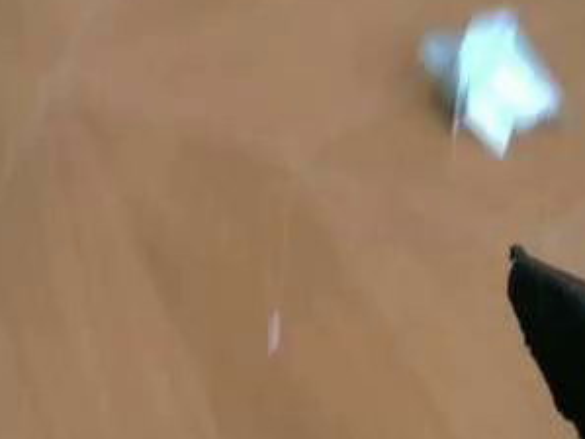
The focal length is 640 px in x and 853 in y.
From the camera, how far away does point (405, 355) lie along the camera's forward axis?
0.465m

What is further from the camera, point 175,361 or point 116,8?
point 116,8

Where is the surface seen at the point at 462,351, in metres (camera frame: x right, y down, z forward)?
(0.116, 0.071, 0.476)

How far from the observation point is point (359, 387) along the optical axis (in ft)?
1.457

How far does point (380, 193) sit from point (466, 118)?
9.8 centimetres

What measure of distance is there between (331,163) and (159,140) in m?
0.145

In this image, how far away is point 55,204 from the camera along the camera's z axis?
1.558ft

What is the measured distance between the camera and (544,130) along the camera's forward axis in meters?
0.612

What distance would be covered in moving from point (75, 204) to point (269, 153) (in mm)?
164

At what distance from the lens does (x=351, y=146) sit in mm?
561

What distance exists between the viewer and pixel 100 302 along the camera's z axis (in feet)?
1.436

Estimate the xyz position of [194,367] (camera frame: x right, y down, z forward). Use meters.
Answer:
(-0.068, 0.076, 0.427)

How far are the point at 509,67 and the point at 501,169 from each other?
0.072 m

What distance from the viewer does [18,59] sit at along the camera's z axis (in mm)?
547

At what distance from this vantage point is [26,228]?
458 mm

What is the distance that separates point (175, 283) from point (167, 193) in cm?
6.7

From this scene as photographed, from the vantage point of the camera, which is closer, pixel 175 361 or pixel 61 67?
pixel 175 361

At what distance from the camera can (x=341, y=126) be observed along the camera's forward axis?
0.570 meters

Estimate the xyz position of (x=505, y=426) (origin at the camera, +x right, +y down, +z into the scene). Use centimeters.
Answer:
(13.8, 10.4, 45.1)

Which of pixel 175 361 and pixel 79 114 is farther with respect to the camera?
pixel 79 114

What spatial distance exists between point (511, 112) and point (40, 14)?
430 mm
